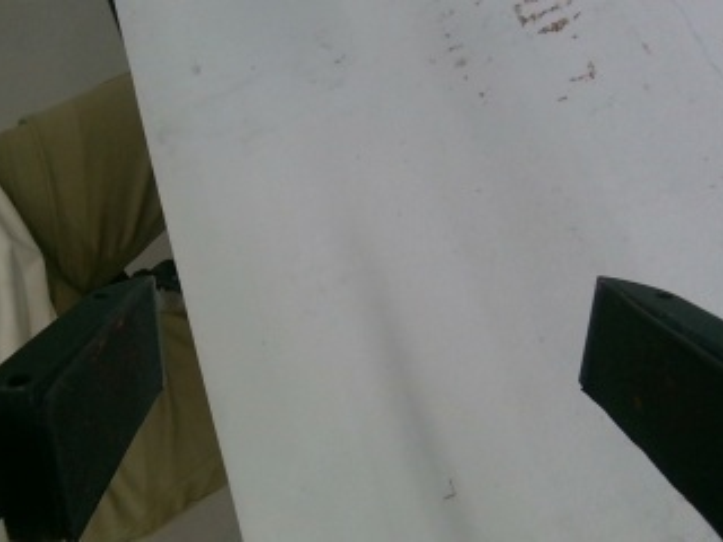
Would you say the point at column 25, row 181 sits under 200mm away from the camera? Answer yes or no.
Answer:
no
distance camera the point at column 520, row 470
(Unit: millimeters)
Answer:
229mm
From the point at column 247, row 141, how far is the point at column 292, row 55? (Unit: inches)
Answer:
2.3in
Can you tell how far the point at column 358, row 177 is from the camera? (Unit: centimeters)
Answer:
26.5cm
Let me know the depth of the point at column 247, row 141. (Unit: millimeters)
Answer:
274mm
